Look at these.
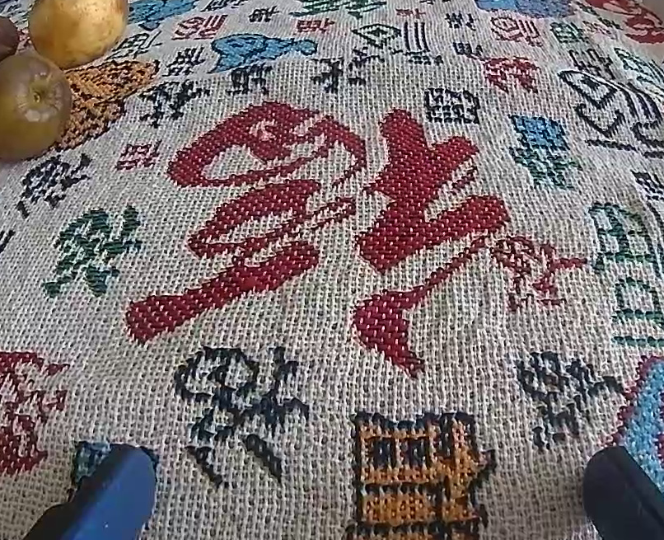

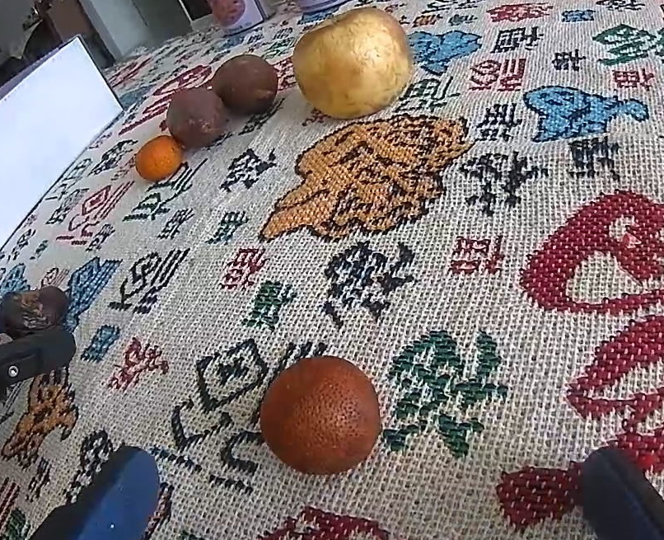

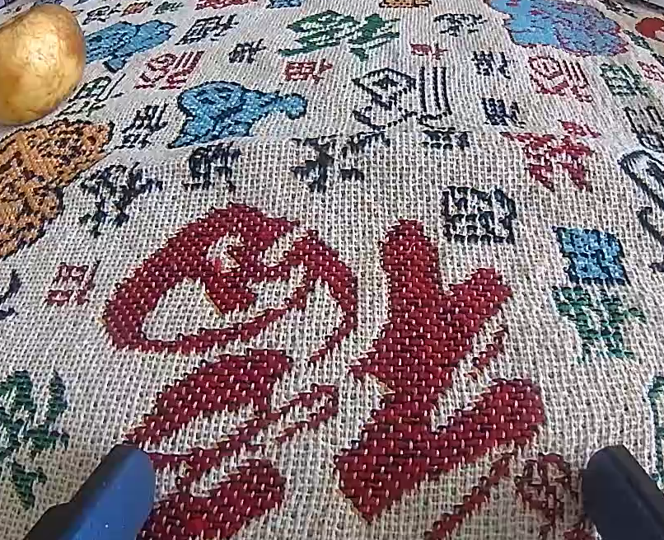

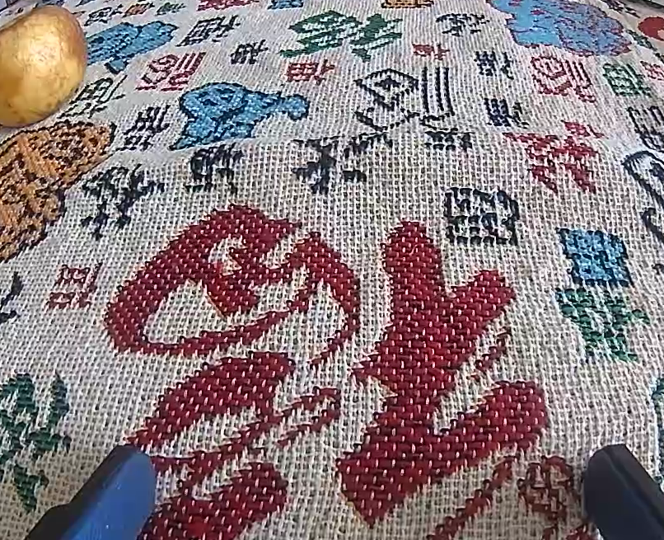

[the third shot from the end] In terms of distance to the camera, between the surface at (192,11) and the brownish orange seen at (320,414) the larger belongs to the surface at (192,11).
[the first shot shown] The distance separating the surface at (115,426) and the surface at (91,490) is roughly 3.4 cm.
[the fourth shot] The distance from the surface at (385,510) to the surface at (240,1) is 30.6 cm.
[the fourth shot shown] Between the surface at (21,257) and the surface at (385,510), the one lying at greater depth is the surface at (21,257).
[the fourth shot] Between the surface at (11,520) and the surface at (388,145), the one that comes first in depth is the surface at (11,520).
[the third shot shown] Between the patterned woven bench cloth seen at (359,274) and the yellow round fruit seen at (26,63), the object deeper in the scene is the yellow round fruit.
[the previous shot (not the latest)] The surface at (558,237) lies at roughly 14.7 cm from the camera.
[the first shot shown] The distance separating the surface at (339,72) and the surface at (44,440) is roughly 18.2 cm.
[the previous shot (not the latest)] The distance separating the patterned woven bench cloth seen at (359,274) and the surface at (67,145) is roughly 14.9 cm.
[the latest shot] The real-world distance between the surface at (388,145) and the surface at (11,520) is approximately 15.8 cm.
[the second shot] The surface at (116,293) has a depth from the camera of 24.0 cm.
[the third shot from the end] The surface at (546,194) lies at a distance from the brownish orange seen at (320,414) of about 11.5 cm.
